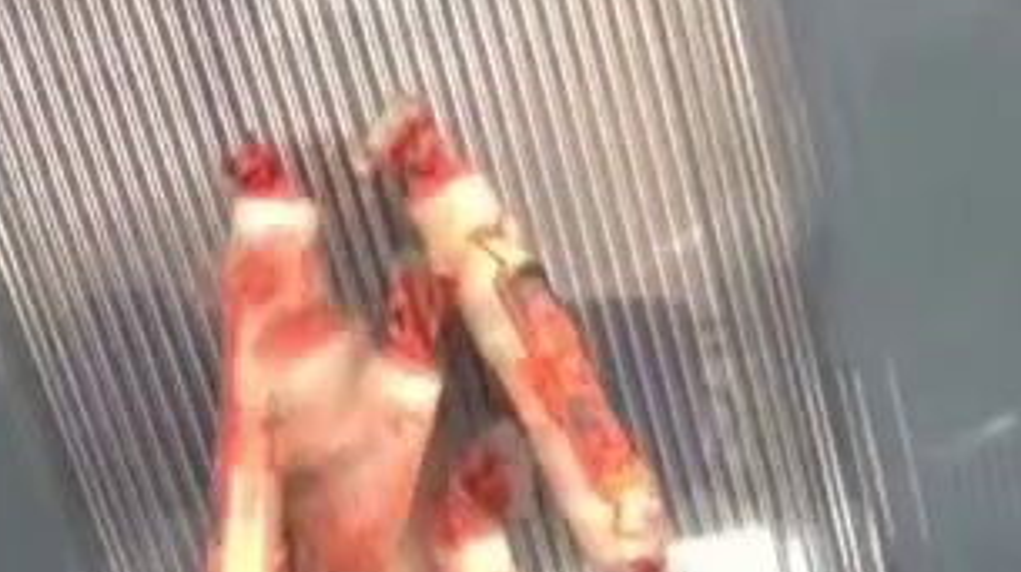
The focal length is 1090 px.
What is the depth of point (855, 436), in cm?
17.3
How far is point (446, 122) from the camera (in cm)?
16.1
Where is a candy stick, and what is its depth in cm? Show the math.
Pixel: (527, 339)
Edge pixels: (489, 370), (571, 325)
Apparent span = √((571 - 489)² + (370 - 325)²) = 94 px
Actual span ≈ 1.4 cm
Distance = focal length · actual span / apparent span = 1090 · 1.4 / 94 = 16.2 cm
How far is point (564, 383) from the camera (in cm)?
15.7
